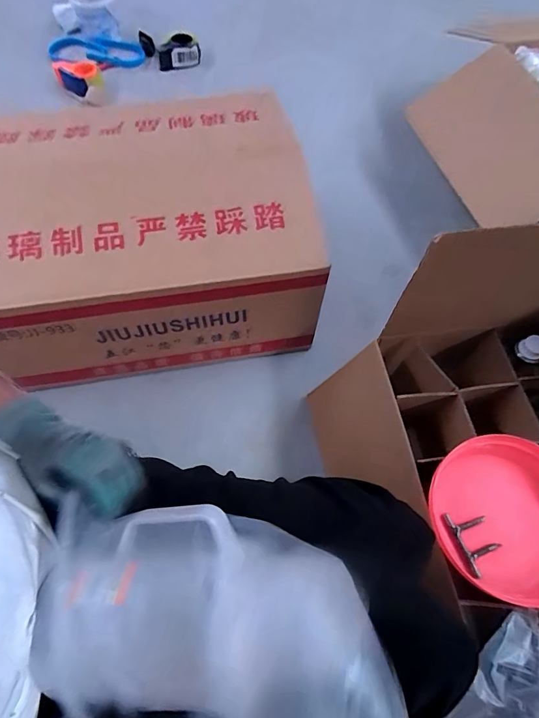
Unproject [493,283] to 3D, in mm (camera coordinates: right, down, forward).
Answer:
(339, -111, 625)

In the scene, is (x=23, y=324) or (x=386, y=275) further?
(x=386, y=275)

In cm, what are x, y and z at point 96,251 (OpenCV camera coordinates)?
(-30.4, -18.3, 70.5)

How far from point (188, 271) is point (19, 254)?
290mm

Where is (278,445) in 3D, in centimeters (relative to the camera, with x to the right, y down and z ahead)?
(1.8, 18.3, 79.8)

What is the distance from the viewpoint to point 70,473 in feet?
1.03

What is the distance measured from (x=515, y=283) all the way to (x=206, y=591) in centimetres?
63.9

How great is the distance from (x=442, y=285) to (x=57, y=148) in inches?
32.04

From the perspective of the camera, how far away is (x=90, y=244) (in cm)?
71.3

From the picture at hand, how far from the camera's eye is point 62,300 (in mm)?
684

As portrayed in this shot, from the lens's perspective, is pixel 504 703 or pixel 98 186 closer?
pixel 504 703

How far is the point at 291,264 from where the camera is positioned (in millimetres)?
714

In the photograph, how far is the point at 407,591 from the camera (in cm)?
31.1

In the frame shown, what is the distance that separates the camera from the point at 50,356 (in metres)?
0.77

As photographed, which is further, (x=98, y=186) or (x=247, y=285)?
(x=98, y=186)

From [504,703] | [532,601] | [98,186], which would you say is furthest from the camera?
[98,186]

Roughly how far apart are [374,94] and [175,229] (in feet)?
3.34

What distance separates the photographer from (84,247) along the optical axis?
702 mm

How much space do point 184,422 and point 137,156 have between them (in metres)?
0.57

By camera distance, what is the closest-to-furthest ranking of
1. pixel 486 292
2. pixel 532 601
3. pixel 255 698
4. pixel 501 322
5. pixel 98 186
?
pixel 255 698
pixel 532 601
pixel 486 292
pixel 501 322
pixel 98 186

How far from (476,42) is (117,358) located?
139.0cm

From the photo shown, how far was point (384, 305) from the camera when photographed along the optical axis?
3.489 ft

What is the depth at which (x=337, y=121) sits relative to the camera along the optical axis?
1.53 metres
